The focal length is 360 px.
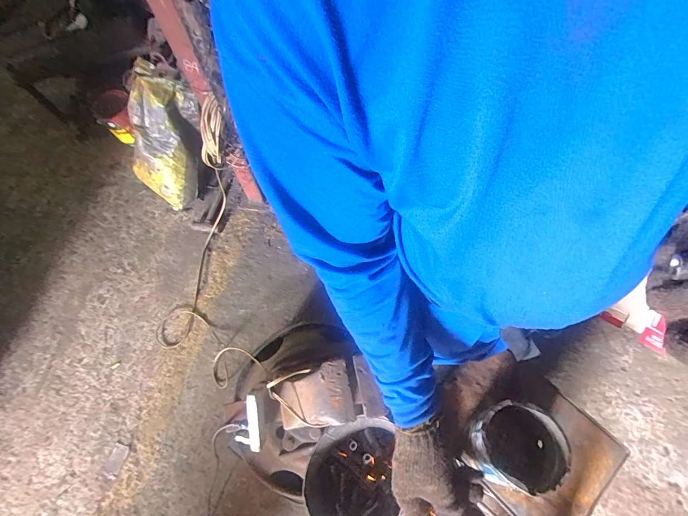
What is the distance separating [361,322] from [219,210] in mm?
1387

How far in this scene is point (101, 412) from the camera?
1.353 metres

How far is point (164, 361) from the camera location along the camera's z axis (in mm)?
1420

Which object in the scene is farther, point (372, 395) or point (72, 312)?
point (72, 312)

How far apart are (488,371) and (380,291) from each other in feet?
2.570

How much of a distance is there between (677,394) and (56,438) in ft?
7.454

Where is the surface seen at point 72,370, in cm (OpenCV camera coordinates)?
(-107.7, 44.8, 143.6)

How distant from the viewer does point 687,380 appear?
129.5cm

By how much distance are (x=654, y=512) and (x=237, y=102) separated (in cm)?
170.6

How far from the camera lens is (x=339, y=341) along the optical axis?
1233 mm

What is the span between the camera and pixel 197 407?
133.7 centimetres

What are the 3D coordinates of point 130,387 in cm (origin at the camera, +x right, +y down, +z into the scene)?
(-81.4, 49.5, 138.1)

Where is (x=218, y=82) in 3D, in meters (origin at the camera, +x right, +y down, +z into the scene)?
(-0.335, -0.471, 0.969)

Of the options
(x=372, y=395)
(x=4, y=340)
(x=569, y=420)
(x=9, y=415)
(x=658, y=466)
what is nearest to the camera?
(x=372, y=395)

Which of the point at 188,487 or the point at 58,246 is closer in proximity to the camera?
the point at 188,487

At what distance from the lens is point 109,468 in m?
1.276

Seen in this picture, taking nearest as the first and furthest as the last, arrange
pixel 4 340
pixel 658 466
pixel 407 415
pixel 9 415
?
pixel 407 415 < pixel 658 466 < pixel 9 415 < pixel 4 340

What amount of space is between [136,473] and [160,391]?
0.272m

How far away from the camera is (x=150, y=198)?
1811 millimetres

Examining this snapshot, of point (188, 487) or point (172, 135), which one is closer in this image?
point (188, 487)

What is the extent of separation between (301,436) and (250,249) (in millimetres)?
871

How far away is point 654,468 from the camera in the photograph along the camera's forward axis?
48.04 inches

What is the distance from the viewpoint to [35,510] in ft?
4.060
